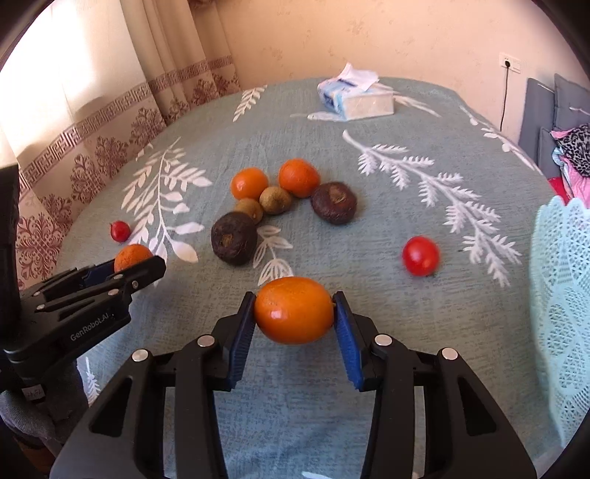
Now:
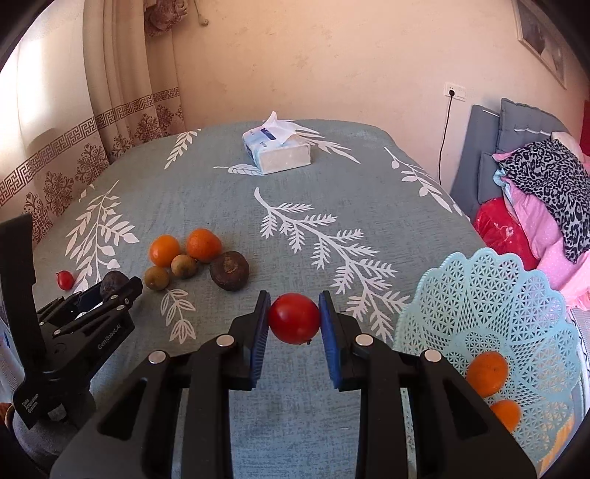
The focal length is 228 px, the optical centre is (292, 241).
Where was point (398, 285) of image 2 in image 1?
[504, 230]
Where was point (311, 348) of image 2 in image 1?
[436, 288]
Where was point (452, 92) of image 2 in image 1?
[507, 63]
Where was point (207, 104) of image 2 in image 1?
[263, 70]
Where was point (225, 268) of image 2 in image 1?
[332, 197]
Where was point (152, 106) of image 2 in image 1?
[207, 71]
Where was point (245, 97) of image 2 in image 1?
[302, 63]
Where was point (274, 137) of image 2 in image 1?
[355, 85]
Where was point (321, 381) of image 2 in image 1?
[448, 328]
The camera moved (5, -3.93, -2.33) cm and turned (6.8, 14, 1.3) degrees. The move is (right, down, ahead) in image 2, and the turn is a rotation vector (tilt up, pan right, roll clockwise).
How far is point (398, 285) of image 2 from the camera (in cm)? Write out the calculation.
Same point in image 1: (504, 230)
Lens distortion: too large to triangulate
Depth by eye ≈ 20.9 cm
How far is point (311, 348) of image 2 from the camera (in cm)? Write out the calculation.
Same point in image 1: (436, 288)
Lens distortion: too large to triangulate
Depth by eye ≈ 16.9 cm
